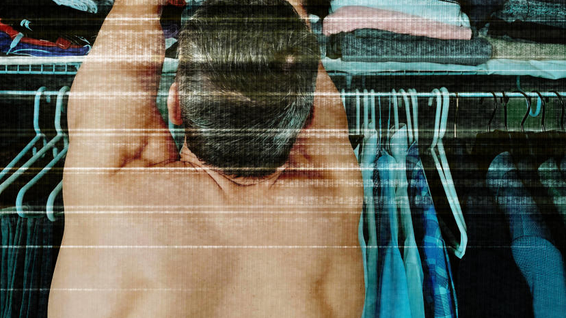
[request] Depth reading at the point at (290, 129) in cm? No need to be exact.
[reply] 86 centimeters
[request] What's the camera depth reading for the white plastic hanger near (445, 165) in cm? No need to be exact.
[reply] 87 centimeters
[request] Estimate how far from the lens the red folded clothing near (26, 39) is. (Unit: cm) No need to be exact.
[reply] 86 centimeters
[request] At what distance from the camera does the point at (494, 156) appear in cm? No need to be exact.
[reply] 88 centimeters
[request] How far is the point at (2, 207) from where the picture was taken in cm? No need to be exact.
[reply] 83 centimeters
